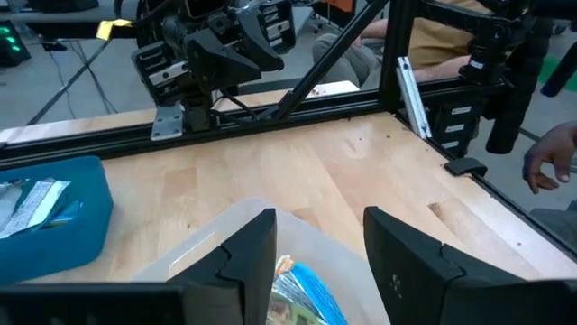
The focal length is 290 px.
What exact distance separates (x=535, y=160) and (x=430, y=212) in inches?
19.63

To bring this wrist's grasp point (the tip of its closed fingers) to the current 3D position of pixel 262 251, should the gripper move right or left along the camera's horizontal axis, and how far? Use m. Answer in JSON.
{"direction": "left", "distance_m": 0.018}

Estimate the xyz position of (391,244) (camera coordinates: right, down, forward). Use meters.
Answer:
(0.028, 0.022, 0.081)

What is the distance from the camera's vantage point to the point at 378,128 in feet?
1.740

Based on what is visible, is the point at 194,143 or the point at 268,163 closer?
the point at 268,163

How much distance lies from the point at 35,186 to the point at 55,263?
110mm

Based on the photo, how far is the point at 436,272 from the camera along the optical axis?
2.40 inches

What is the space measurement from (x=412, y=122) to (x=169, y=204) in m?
0.418

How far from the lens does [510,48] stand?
23.53 inches

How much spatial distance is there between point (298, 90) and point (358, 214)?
0.253 meters

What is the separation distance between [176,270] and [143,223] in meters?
0.132

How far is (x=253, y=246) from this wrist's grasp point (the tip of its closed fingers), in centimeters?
4.1

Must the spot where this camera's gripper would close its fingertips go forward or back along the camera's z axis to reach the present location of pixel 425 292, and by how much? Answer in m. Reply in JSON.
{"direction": "back", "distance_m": 0.044}

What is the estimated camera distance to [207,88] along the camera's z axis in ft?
0.975

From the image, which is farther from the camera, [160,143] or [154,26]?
[160,143]

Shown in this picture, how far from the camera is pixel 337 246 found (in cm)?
32.4

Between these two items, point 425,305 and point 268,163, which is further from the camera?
point 268,163

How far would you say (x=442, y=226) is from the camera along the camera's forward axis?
34.1 centimetres

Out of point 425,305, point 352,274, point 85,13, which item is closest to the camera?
point 425,305

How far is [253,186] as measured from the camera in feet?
1.347

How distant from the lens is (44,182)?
1.159 feet

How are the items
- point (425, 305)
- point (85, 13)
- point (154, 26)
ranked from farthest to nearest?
point (85, 13) > point (154, 26) > point (425, 305)

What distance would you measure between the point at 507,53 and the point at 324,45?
0.753 m

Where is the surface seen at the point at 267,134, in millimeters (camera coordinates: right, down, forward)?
(-42, -56, 523)

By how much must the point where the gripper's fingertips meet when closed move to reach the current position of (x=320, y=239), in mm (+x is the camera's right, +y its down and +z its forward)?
(23, 65, 222)

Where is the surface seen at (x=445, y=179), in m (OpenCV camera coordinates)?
(0.218, 0.019, 0.410)

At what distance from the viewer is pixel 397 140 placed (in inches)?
19.46
